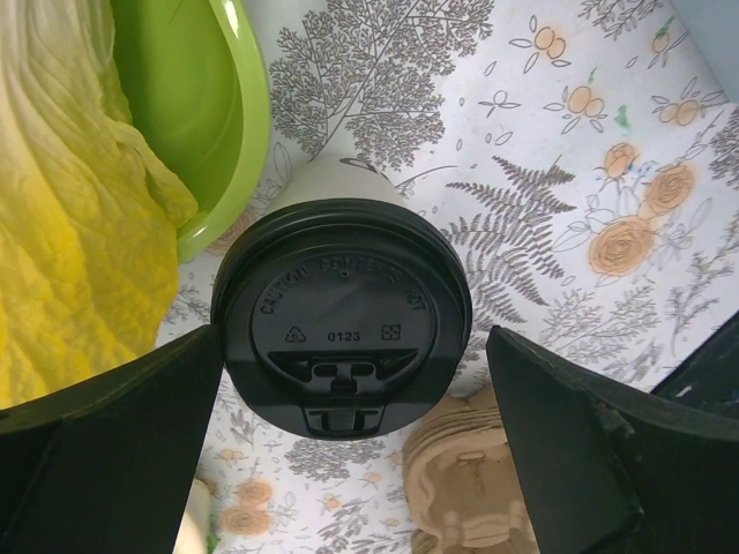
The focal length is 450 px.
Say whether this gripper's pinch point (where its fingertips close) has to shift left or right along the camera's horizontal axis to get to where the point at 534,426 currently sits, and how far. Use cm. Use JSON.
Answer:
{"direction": "right", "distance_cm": 4.5}

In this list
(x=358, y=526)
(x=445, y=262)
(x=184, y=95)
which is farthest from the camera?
(x=358, y=526)

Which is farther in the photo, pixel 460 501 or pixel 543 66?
pixel 460 501

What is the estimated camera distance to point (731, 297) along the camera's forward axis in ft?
0.991

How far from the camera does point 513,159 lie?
242mm

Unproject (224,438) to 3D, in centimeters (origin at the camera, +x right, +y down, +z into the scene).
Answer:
(-10.1, 11.7, 33.6)

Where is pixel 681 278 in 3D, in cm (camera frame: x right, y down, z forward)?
(20.9, -0.2, 29.1)

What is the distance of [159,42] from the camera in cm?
19.8

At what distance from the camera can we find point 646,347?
32.0 centimetres

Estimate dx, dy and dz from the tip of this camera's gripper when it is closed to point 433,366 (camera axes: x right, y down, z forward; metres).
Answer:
(0.026, 0.010, 0.000)

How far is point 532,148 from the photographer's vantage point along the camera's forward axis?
0.239 meters

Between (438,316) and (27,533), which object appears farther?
(438,316)

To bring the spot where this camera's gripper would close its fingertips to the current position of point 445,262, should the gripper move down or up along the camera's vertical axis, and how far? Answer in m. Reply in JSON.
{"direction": "up", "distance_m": 0.024}

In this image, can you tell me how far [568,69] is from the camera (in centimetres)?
22.0

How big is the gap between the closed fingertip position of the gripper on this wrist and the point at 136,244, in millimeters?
80

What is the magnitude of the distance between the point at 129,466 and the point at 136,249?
8.2 cm

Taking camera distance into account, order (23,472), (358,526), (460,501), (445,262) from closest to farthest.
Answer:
(23,472), (445,262), (460,501), (358,526)

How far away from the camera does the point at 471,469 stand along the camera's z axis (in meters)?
0.331

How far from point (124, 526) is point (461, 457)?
28.4cm

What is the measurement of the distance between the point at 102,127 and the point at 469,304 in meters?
0.137

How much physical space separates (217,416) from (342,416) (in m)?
0.200

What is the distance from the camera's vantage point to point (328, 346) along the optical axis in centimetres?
14.4

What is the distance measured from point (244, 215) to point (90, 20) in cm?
11.5

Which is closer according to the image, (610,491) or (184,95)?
(610,491)

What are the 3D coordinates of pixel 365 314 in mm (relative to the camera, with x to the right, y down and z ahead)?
(2, 10, 138)

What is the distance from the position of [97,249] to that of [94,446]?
81 mm

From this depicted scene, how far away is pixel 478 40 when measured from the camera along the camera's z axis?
0.211 meters
